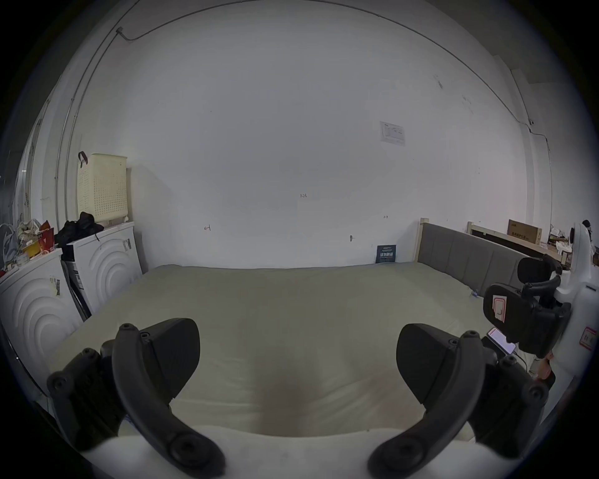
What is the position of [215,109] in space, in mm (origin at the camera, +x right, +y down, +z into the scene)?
(-564, -873, 883)

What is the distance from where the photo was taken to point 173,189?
3.245 ft

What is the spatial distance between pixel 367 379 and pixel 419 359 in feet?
1.515

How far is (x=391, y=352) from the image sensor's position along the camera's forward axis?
1.452 feet

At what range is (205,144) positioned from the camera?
94.1cm

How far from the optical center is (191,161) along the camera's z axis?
95.8 cm

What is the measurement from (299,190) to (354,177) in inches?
15.32

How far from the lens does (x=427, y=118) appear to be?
3.334ft

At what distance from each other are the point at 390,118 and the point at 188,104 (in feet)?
4.849

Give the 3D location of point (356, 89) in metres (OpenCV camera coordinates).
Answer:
(0.412, -1.091, 0.932)

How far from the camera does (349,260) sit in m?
1.242

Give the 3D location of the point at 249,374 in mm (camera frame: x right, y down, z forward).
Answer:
(-138, 369, 383)

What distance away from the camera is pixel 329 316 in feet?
2.150

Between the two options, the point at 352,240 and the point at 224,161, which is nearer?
the point at 224,161

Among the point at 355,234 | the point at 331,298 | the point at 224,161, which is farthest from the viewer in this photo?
the point at 355,234

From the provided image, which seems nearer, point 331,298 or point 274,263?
point 331,298

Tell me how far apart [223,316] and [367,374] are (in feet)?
1.823

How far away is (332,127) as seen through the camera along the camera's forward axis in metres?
1.001

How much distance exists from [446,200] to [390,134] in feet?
2.632

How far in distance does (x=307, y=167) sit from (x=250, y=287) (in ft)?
2.587

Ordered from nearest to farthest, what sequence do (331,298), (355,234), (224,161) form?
1. (331,298)
2. (224,161)
3. (355,234)

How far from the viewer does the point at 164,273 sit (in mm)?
930
